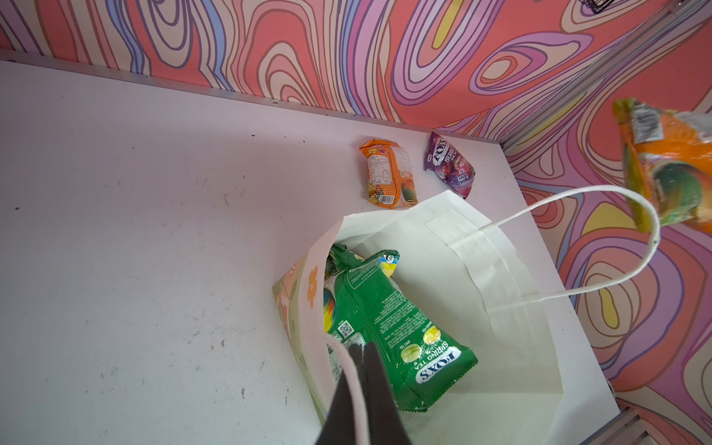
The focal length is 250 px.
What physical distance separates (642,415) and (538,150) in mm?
670

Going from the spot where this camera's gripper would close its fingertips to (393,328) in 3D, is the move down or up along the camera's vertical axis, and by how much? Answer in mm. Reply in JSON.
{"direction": "down", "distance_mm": 42}

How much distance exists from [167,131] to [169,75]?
13.0 centimetres

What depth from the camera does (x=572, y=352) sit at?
0.58 meters

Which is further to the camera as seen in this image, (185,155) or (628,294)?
(628,294)

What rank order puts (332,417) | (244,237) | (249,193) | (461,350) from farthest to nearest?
(249,193) → (244,237) → (461,350) → (332,417)

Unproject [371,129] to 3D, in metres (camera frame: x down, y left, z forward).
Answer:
(-0.202, -0.032, 0.609)

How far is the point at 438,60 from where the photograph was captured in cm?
55.5

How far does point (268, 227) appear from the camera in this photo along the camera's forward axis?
1.361 feet

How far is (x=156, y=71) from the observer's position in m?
0.45

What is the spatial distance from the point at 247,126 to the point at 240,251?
0.761 ft

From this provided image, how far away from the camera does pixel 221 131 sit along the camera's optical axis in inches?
17.74

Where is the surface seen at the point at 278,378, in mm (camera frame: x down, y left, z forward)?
(204, 109, 341)

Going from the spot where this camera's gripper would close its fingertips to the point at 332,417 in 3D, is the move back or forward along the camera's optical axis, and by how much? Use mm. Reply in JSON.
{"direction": "back", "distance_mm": 32}

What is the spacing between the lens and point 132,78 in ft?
1.43

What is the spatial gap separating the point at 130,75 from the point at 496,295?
651mm

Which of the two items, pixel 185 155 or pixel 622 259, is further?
pixel 622 259

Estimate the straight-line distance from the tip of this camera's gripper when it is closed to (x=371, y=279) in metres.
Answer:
0.16

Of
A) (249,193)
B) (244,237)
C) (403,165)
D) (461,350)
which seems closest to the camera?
(461,350)

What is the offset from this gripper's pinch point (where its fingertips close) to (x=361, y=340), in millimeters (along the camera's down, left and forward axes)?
(56, -3, 140)

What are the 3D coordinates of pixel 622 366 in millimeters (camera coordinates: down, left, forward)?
(340, -650, 614)

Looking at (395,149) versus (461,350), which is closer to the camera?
(461,350)

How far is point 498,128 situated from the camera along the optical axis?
80.1 cm

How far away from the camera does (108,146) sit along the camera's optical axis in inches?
14.53

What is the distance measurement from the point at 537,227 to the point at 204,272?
0.83 meters

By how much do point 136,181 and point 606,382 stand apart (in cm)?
102.6

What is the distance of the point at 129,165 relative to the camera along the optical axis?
370 millimetres
